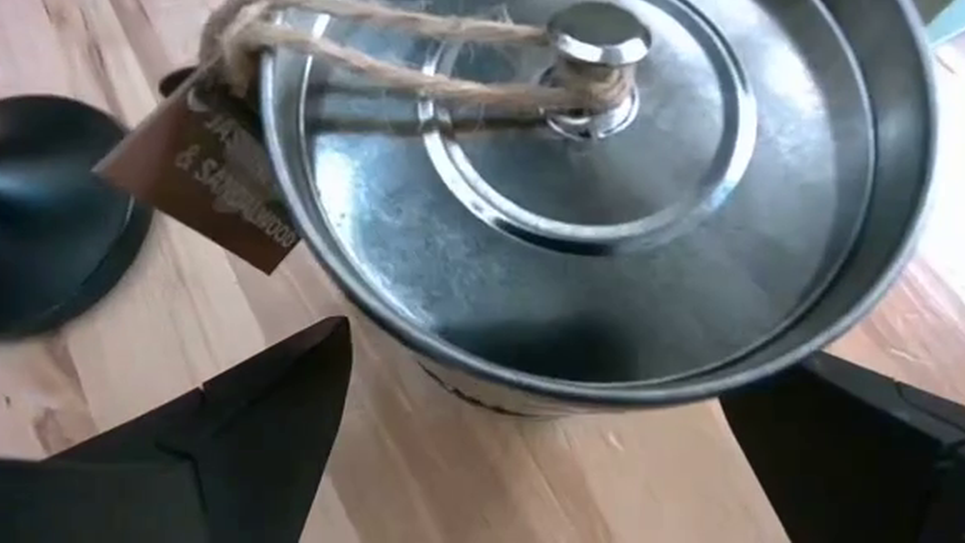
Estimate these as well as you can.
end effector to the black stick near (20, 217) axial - 0.03 m
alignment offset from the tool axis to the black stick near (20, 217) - left by 0.12 m, then up by 0.02 m
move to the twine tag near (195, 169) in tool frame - left by 0.05 m, then up by 0.04 m, then back by 0.02 m
